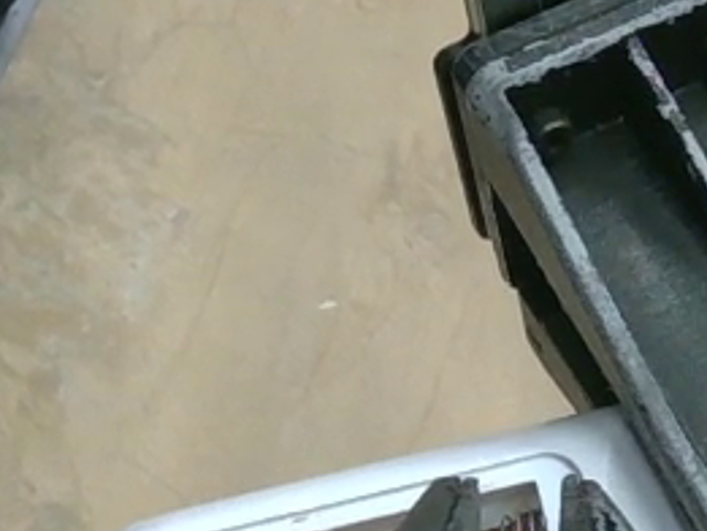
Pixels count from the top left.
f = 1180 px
Query: what is distance of the point at [681, 437] to the camera
Roughly is fine. Reply in plain English.
Result: Approximately 15 cm.
Query: Based on this photo, what's the distance between the point at [28, 456] and the point at [418, 342]? Roughly is fine. Reply in plain English.
Result: Somewhere around 15 cm.
Query: How far into the scene is the point at [605, 158], counting from the camera? Roughly is fine. Reply in plain English.
Result: It's roughly 17 cm from the lens.
Query: Which is the more faraway one, the point at [418, 342] or the point at [594, 207]? Reply in plain English.
Result: It would be the point at [418, 342].
Query: Compare the depth of the point at [264, 33] and the point at [261, 429]; which is closer to the camera? Reply in plain English.
Result: The closer one is the point at [261, 429].
Query: Please verify whether the lens is less than 20 cm from the point at [28, 456].
Result: no
Query: The point at [605, 158] from the point at [264, 33], distance? Roughly is fine. Reply in plain English.
Result: Approximately 40 cm.
